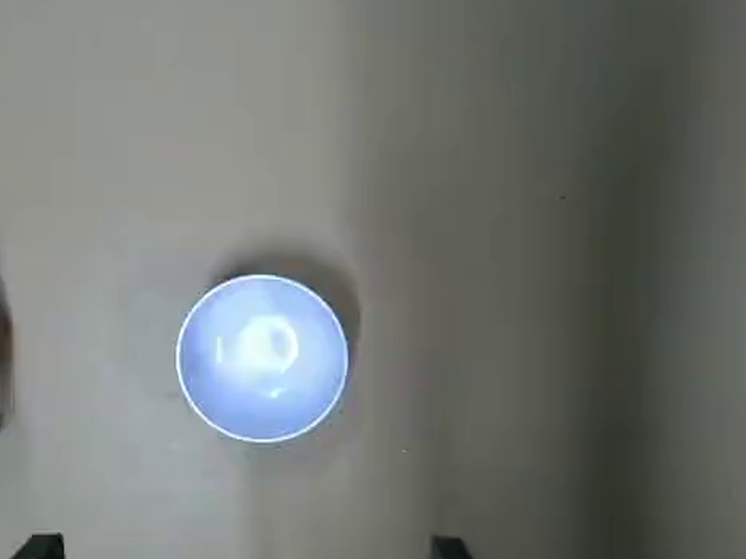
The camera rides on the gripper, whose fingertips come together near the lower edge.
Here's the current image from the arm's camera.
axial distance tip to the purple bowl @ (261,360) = 37.6cm
